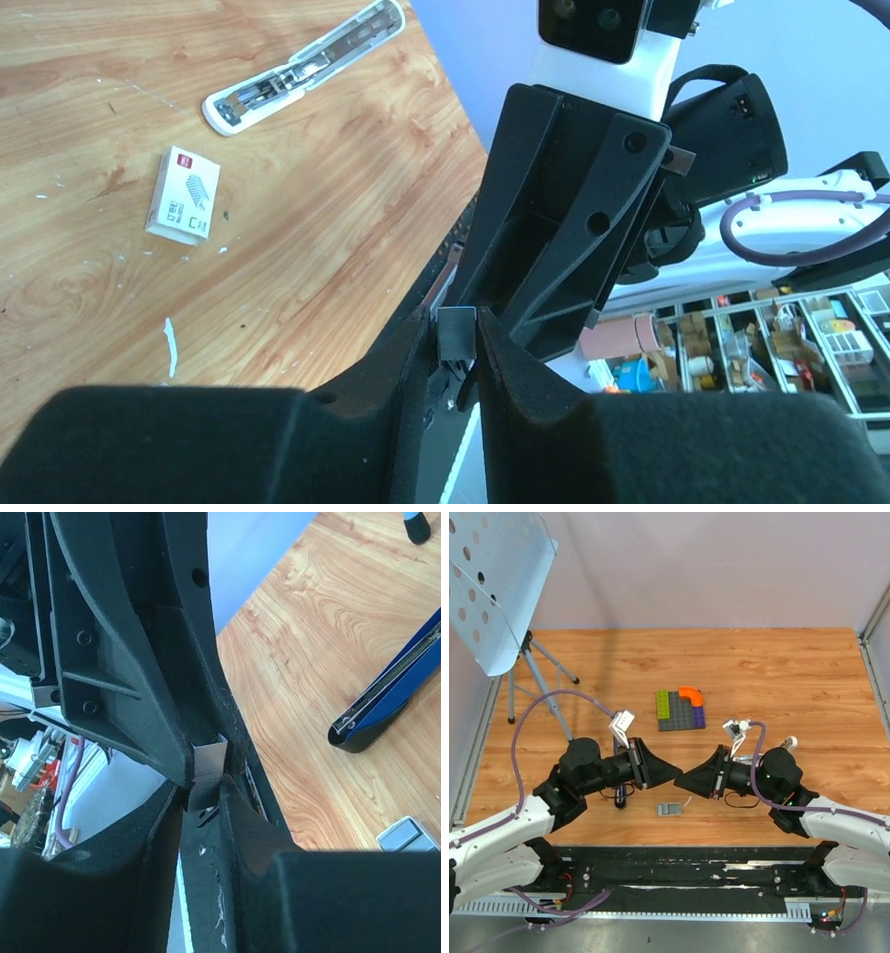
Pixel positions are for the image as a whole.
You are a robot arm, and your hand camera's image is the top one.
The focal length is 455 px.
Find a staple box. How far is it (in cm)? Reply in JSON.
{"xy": [183, 194], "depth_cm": 27.2}
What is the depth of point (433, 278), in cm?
50.5
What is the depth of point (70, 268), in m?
0.23
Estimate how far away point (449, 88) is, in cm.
67.1
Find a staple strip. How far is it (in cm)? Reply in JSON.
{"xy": [455, 332], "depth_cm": 13.7}
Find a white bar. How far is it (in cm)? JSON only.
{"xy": [306, 69], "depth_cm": 36.3}
